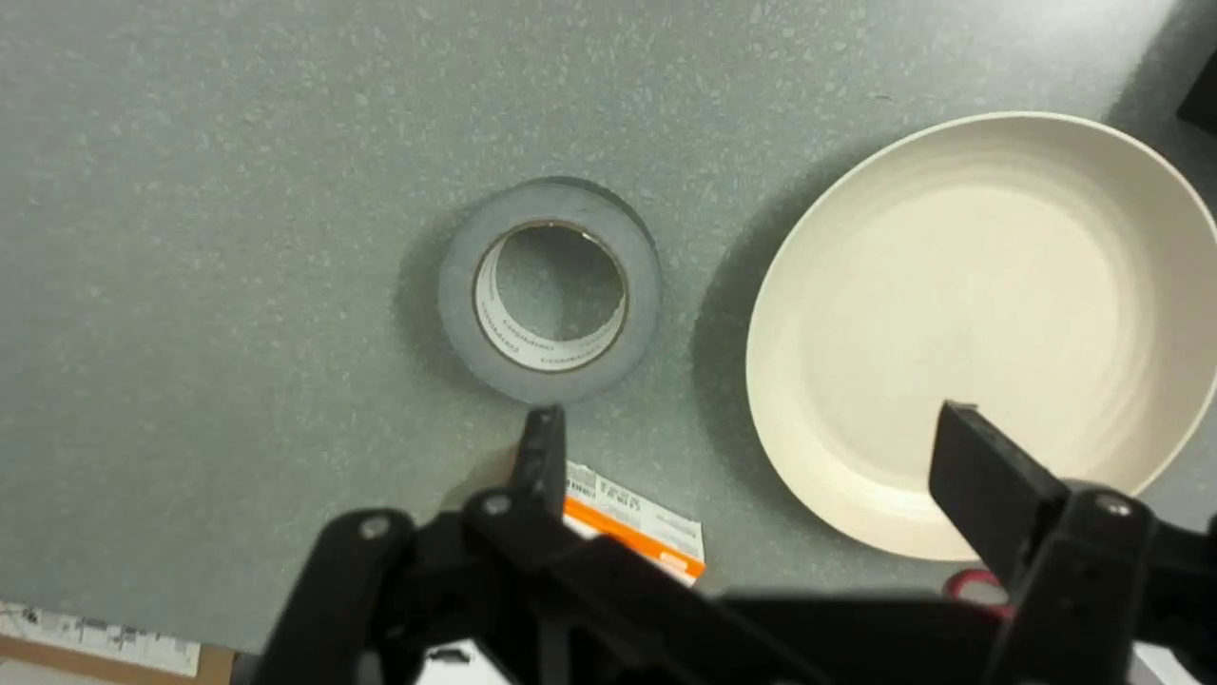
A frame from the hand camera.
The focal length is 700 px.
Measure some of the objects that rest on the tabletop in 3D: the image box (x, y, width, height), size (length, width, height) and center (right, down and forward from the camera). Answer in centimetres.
- gray duct tape roll: [438, 179, 223, 224]; [11.5, 11.2, 5.4]; [-3.0, -3.2, 38.6] cm

